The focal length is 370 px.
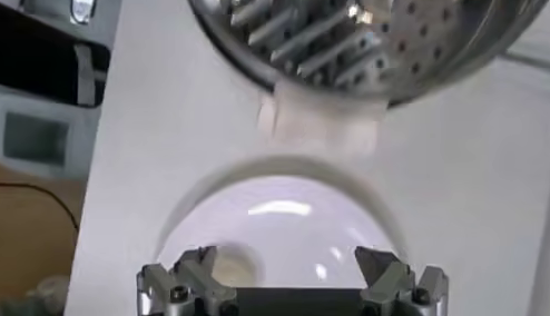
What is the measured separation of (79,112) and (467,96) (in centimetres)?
90.6

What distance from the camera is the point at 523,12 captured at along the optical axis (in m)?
0.265

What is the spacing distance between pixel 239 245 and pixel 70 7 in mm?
931

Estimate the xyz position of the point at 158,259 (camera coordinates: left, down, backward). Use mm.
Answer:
(141, 123, -434)

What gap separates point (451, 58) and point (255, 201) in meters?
0.257

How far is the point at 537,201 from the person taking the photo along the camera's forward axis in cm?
47.7

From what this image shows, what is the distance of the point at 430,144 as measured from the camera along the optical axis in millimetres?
473

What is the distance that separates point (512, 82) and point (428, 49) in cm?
23.3

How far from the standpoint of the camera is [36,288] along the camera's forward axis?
1.174 metres

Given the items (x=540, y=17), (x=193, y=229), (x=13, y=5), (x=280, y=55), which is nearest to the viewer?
(x=280, y=55)

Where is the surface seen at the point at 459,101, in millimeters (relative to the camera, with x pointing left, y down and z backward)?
(-239, -73, -476)

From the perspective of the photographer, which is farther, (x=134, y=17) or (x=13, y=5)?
(x=13, y=5)

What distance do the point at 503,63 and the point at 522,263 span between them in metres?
0.262

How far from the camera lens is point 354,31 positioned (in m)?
0.325

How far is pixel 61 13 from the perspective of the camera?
3.313 feet

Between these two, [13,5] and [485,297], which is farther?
[13,5]

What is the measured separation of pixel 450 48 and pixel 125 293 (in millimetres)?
454

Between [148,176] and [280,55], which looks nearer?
[280,55]

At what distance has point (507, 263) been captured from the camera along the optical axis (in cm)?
47.3

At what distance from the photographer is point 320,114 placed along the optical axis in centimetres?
27.5

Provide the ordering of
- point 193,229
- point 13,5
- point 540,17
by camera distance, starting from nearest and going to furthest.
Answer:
point 193,229 → point 540,17 → point 13,5

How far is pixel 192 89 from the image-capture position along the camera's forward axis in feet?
1.524

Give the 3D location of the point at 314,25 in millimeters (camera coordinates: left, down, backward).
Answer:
(-34, -116, -323)
